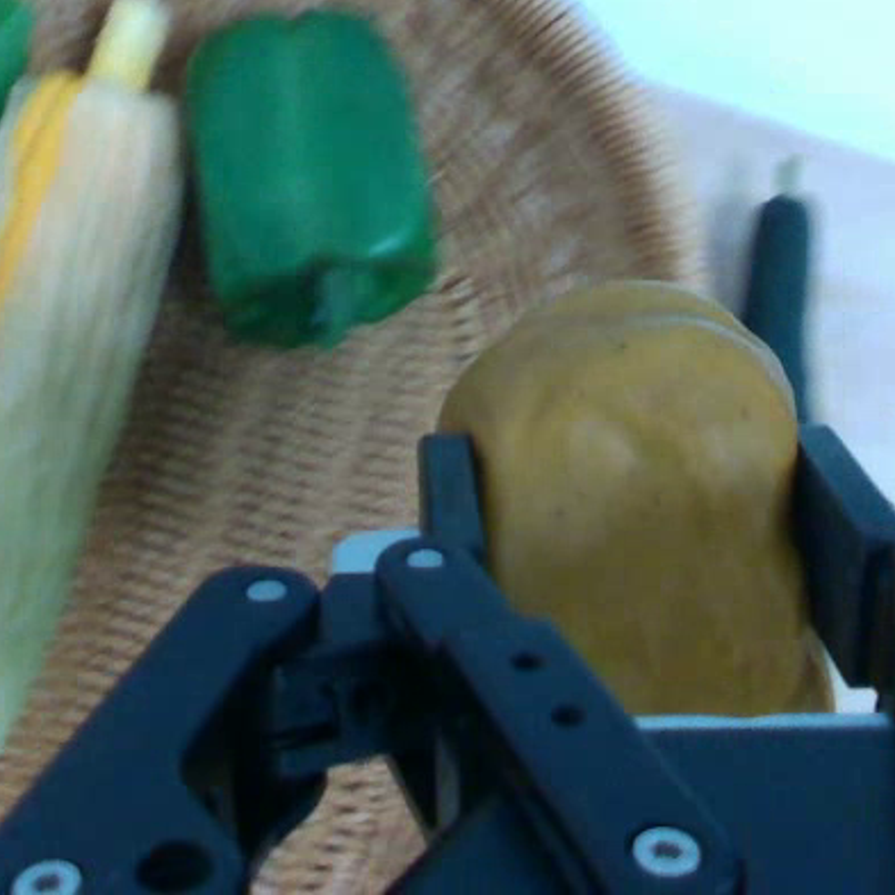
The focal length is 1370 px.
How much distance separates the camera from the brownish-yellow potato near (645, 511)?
~172 millimeters.
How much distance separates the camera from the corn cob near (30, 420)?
~346 millimeters.
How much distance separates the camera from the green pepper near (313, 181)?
~351 millimeters.
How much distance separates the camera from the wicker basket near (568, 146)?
~386 millimeters.
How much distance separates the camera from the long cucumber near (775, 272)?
~411 millimeters.
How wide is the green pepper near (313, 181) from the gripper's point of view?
~61 millimeters.
